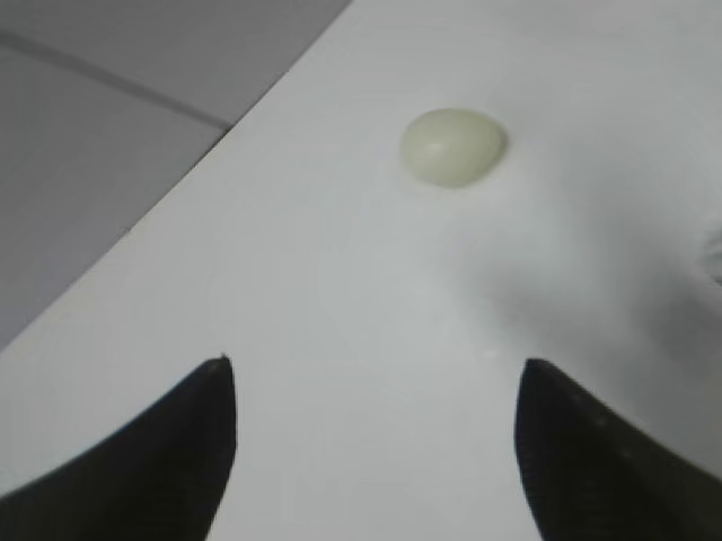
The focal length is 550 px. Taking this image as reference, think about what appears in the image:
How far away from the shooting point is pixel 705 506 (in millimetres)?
67

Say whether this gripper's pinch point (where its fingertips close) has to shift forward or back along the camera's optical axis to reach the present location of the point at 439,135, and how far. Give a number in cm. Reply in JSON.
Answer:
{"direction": "forward", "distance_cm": 19.3}

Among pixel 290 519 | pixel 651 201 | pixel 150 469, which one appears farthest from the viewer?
pixel 290 519

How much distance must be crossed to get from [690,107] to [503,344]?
171mm

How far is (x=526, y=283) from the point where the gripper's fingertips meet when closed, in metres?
0.237

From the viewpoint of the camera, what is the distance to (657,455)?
0.264ft

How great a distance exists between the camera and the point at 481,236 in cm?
34.6

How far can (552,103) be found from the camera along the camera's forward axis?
33.7 centimetres

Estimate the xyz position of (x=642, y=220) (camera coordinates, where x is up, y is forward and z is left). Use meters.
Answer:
(0.020, 0.317, -0.158)

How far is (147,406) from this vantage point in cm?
41.9

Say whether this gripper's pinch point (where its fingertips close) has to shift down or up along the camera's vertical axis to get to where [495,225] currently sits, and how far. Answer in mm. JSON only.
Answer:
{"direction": "up", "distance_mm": 50}

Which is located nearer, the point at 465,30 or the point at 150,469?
the point at 150,469

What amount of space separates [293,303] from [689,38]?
11.40 inches

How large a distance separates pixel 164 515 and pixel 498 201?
29.3cm

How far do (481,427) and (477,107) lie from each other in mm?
200

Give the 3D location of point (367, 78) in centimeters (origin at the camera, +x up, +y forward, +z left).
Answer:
(12.0, 37.6, -0.2)

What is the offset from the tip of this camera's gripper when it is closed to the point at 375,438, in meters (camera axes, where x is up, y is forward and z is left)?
(-0.087, 0.240, -0.005)

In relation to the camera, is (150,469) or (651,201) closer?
(150,469)

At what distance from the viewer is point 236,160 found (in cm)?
40.5

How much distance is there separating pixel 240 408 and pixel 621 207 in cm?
28.1

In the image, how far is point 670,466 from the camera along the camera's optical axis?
7.8cm

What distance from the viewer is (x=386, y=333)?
0.362m

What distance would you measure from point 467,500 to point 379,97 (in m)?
0.263

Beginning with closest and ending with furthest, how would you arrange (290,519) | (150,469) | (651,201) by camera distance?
(150,469)
(651,201)
(290,519)

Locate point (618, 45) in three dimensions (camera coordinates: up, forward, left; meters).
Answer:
(0.123, 0.327, -0.149)

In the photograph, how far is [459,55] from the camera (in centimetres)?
35.8

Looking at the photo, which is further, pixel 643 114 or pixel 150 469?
pixel 643 114
